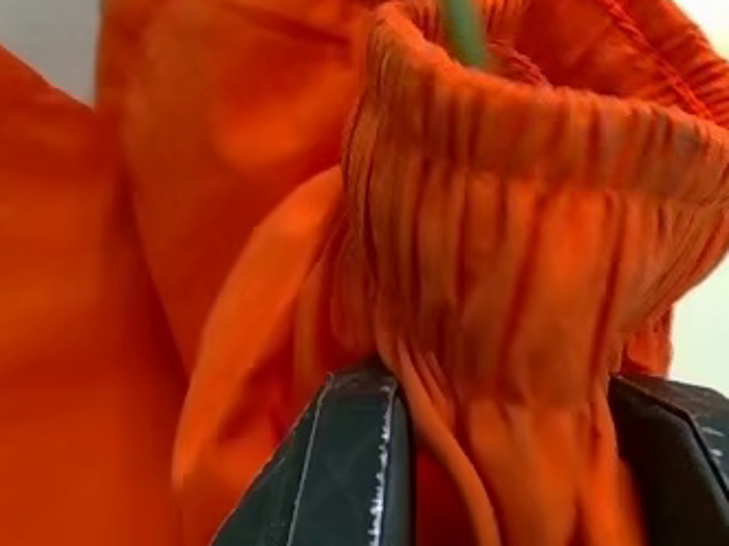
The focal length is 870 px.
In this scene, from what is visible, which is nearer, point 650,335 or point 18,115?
point 650,335

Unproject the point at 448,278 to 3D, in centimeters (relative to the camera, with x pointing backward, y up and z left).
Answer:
(-7.5, -0.1, -0.7)

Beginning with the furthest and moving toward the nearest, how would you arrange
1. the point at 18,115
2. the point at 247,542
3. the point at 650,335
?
1. the point at 18,115
2. the point at 650,335
3. the point at 247,542

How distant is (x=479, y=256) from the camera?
0.240ft

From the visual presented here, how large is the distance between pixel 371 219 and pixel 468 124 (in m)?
0.01

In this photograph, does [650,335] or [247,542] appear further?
[650,335]

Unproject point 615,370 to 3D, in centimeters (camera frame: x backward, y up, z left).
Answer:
(-8.2, -0.9, -2.4)

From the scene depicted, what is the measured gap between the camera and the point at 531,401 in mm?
74

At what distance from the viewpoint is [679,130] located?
71 millimetres

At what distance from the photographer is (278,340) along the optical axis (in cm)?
10.7

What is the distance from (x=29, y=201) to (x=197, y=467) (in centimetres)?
11.9

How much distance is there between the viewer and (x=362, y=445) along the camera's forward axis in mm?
69

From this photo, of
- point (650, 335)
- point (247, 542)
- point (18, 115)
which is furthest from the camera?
point (18, 115)

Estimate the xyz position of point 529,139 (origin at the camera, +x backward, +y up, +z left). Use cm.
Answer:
(-6.9, 1.1, -1.3)

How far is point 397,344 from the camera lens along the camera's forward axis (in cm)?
8.1

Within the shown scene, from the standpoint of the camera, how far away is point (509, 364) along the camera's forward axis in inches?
2.93

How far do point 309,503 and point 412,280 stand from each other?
0.02 metres

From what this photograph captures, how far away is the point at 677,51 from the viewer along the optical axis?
0.351ft

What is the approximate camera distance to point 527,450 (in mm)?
73
